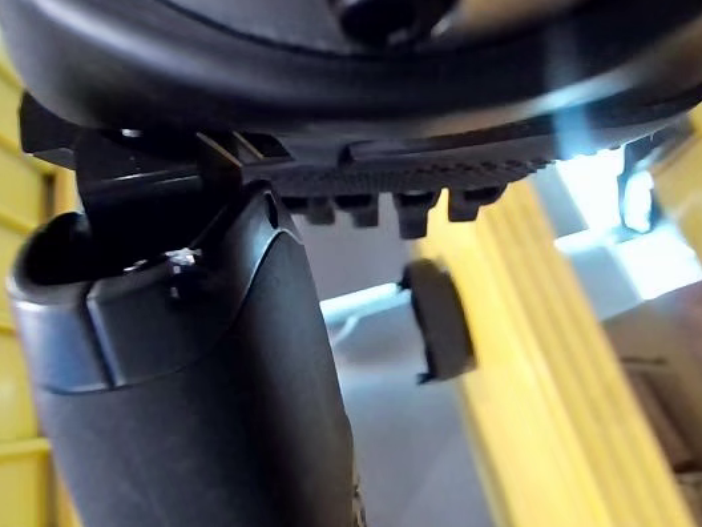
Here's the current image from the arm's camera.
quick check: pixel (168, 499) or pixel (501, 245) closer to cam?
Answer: pixel (168, 499)
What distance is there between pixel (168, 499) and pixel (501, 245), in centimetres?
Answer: 21.2
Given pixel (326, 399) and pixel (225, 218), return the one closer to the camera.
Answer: pixel (225, 218)
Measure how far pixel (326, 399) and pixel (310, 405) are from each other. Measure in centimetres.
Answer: 0.8
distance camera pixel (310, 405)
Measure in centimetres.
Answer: 7.5
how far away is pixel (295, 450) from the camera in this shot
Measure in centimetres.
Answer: 7.0
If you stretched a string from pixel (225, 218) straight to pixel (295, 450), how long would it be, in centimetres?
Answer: 4.1
